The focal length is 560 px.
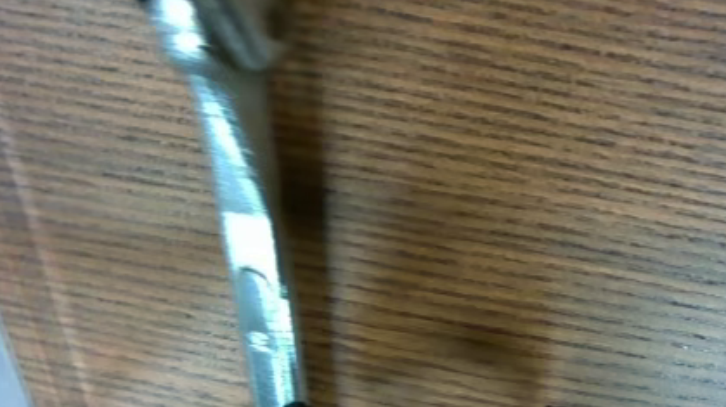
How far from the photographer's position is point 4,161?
0.103m

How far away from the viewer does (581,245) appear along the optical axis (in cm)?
8.5

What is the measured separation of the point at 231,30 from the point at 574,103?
49 mm

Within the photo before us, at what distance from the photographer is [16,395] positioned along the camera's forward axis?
5.00 inches

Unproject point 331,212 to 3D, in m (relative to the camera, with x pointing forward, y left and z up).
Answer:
(0.092, 0.005, -0.001)

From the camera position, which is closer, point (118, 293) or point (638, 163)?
point (638, 163)

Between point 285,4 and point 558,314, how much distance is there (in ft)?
0.210

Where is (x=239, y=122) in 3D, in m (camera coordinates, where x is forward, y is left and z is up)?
(0.087, 0.018, 0.012)

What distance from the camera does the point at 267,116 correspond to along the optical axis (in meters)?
0.088

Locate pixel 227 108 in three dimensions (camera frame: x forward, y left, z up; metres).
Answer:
(0.087, 0.020, 0.014)

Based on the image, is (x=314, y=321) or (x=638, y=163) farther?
(x=314, y=321)

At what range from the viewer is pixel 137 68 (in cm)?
9.0

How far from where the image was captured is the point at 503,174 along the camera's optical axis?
83 mm

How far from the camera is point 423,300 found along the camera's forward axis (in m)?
0.095

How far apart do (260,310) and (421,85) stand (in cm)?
5.0

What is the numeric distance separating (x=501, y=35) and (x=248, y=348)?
0.072 metres

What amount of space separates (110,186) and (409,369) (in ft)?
0.199

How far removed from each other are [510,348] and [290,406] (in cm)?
3.8

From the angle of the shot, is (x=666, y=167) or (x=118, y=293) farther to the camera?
(x=118, y=293)

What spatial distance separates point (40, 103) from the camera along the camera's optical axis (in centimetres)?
9.6

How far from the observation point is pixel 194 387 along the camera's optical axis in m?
0.115
